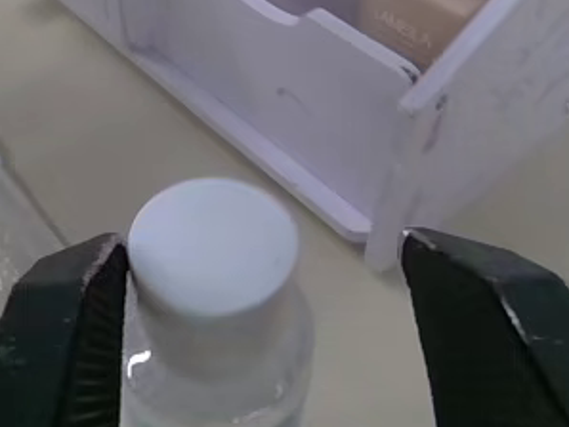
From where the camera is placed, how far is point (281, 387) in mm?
106

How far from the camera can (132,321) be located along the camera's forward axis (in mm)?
100

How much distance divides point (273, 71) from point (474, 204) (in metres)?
0.08

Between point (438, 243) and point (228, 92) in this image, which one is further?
point (228, 92)

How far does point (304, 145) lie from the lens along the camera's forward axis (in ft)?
0.71

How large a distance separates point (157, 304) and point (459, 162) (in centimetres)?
13.2

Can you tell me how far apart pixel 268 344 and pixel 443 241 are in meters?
0.03

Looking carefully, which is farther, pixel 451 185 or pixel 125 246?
pixel 451 185

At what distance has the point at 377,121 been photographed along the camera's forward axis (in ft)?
0.61

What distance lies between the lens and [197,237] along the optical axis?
94mm

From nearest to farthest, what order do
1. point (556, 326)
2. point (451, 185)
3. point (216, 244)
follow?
point (556, 326) → point (216, 244) → point (451, 185)

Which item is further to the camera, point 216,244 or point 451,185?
point 451,185

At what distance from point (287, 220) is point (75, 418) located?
0.131ft

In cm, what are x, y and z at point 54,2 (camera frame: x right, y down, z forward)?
(-9.2, -8.5, 29.0)

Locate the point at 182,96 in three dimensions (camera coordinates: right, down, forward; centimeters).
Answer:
(-3.4, -3.9, 24.6)

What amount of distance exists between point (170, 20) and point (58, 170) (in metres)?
0.06

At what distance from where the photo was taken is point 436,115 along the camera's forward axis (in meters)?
0.17

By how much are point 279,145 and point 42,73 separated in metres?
0.10

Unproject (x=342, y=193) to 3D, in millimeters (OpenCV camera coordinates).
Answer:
(16, -6, 213)

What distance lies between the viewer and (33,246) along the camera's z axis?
8.67 inches

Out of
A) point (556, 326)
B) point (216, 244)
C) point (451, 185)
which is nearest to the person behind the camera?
point (556, 326)

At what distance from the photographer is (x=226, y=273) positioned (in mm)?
90

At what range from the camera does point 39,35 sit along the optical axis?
0.916ft
